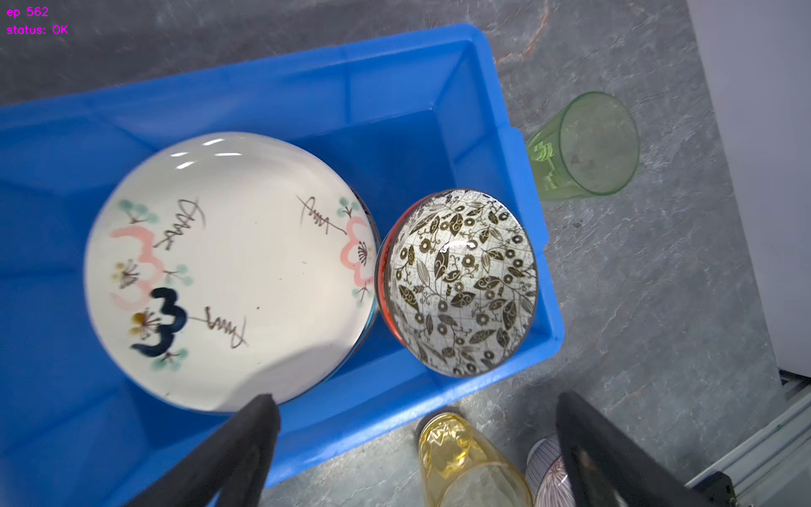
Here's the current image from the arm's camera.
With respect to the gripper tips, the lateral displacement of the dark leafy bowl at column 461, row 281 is 45 mm to the right.
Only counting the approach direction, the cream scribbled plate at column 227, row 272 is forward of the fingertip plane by 139 mm.
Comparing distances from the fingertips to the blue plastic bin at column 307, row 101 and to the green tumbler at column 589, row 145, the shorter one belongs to the blue plastic bin.
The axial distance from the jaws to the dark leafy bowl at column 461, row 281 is 145 mm.
